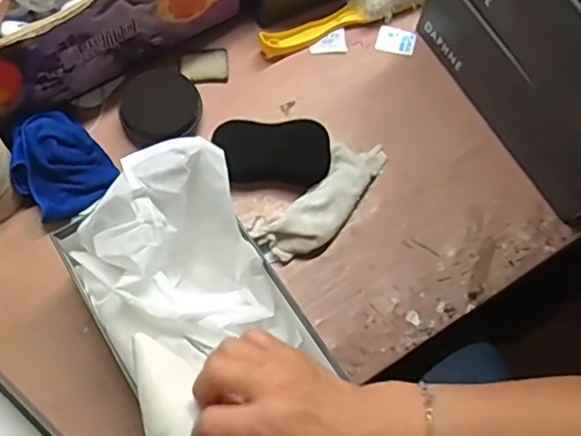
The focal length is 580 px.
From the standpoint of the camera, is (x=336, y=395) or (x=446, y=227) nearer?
(x=336, y=395)

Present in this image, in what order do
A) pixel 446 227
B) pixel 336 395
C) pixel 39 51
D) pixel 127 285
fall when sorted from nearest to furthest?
1. pixel 336 395
2. pixel 127 285
3. pixel 39 51
4. pixel 446 227

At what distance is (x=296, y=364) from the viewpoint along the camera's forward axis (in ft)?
1.239

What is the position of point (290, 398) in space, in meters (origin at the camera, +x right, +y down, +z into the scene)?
(-0.001, 0.110, 0.349)

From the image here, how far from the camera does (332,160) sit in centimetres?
65.5

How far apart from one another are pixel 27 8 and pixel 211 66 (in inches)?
8.35

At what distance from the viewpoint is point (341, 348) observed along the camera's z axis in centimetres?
57.6

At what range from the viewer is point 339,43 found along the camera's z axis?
2.391 ft

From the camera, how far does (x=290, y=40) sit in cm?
71.6

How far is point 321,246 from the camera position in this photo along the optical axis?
0.612 meters

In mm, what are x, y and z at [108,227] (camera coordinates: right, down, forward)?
(-168, 9, 515)

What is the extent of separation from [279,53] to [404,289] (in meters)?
0.319

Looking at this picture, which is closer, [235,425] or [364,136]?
[235,425]

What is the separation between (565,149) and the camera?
602 mm

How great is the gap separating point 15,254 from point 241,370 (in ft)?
1.171

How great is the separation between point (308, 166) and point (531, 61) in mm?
235

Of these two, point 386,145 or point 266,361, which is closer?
point 266,361

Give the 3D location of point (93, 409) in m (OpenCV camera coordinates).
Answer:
(-0.190, 0.184, 0.530)

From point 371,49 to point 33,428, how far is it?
570 mm

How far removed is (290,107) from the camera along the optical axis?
0.693 metres

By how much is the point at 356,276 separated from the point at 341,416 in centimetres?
26.2

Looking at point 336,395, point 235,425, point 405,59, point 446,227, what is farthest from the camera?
point 405,59

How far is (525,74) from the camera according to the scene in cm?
60.9
